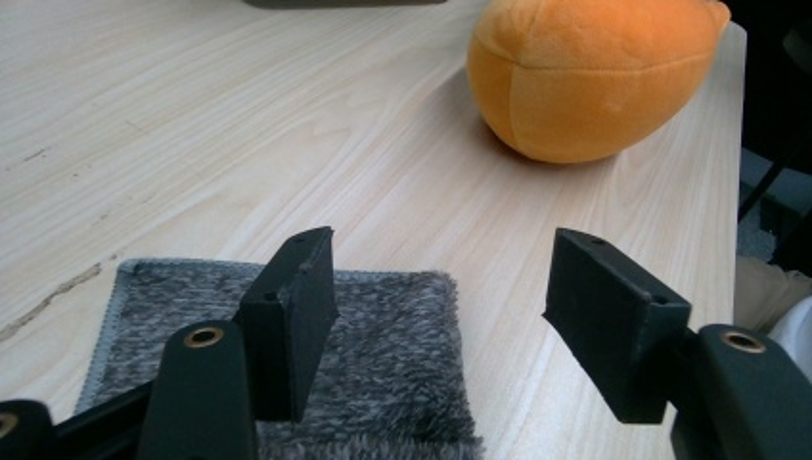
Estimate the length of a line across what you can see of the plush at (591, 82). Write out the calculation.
Actual span ≈ 11.9 cm
Edges: (470, 82), (701, 82)
Span in the image = 701 − 470 = 231 px
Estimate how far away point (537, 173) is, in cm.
26.0
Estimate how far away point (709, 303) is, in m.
0.216
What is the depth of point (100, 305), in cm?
16.8
